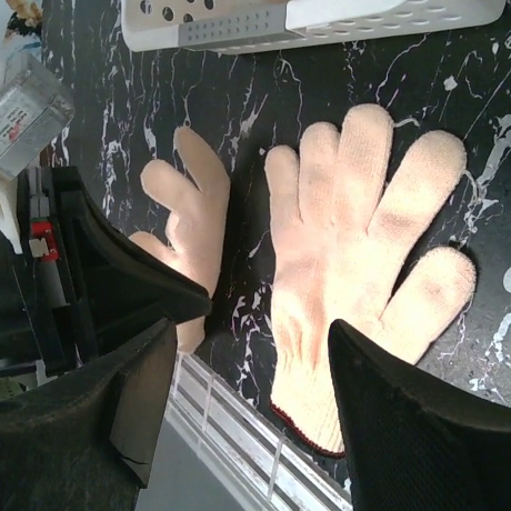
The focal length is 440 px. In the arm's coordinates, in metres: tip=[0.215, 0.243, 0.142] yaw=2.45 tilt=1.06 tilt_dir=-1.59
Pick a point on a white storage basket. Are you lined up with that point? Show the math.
White storage basket: pixel (228, 27)
Where the gripper would land if lowered vertically: (422, 292)
Error right in the image: about -0.060 m
Error up in the image: about 0.127 m
Image right, in the arm's axes = (cos(yaw), sin(yaw)) = (cos(2.45), sin(2.45)) = (-0.770, 0.638)
Image up, in the arm's axes = (-sin(yaw), cos(yaw)) = (-0.638, -0.770)
Move = error right * image right + error up * image up = -0.060 * (-0.770, 0.638) + 0.127 * (-0.638, -0.770) = (-0.035, -0.136) m
New position = tip + move = (0.215, 0.243) + (-0.035, -0.136) = (0.180, 0.107) m
Distance to move = sqrt((-0.035)^2 + (-0.136)^2) = 0.140 m
Lined up (within 0.02 m)? 0.140 >= 0.02, so no
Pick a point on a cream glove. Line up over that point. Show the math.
Cream glove: pixel (343, 239)
Where the gripper would land if lowered vertically: (422, 292)
Error right in the image: about -0.052 m
Error up in the image: about 0.026 m
Image right, in the arm's axes = (cos(yaw), sin(yaw)) = (cos(2.45), sin(2.45)) = (-0.770, 0.638)
Image up, in the arm's axes = (-sin(yaw), cos(yaw)) = (-0.638, -0.770)
Move = error right * image right + error up * image up = -0.052 * (-0.770, 0.638) + 0.026 * (-0.638, -0.770) = (0.023, -0.053) m
New position = tip + move = (0.215, 0.243) + (0.023, -0.053) = (0.238, 0.190) m
Distance to move = sqrt(0.023^2 + (-0.053)^2) = 0.058 m
Lined up before the move (within 0.02 m)? 0.058 >= 0.02, so no
